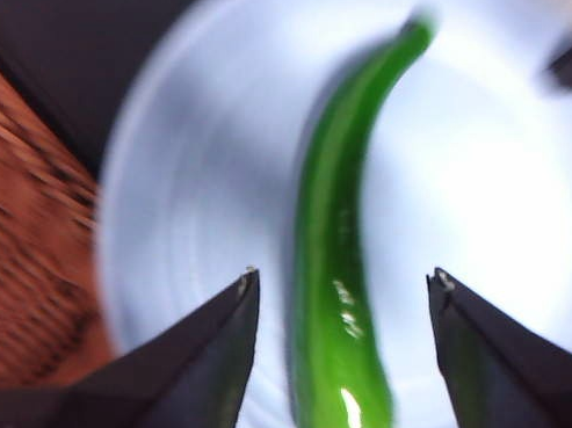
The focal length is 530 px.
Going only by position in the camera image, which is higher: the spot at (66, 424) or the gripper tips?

the gripper tips

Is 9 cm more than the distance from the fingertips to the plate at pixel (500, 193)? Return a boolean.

false

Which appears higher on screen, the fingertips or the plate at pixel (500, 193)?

the plate at pixel (500, 193)

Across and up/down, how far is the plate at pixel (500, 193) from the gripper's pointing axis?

right: 7.7 cm, down: 2.6 cm

